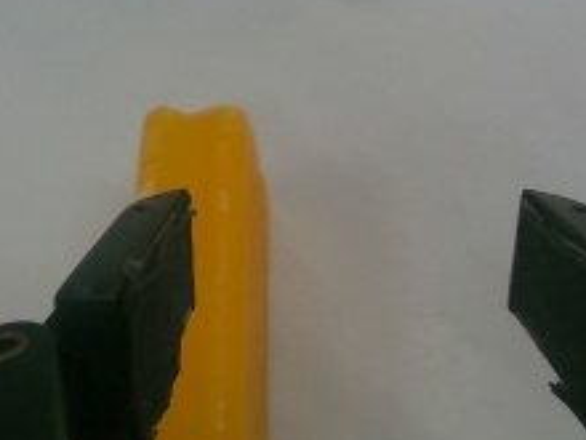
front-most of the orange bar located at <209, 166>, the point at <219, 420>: the point at <219, 420>
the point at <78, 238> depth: 22 cm
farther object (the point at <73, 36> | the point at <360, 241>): the point at <73, 36>
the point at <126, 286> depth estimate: 7 cm
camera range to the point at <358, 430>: 19 cm
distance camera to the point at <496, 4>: 25 cm
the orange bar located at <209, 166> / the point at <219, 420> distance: 6 cm
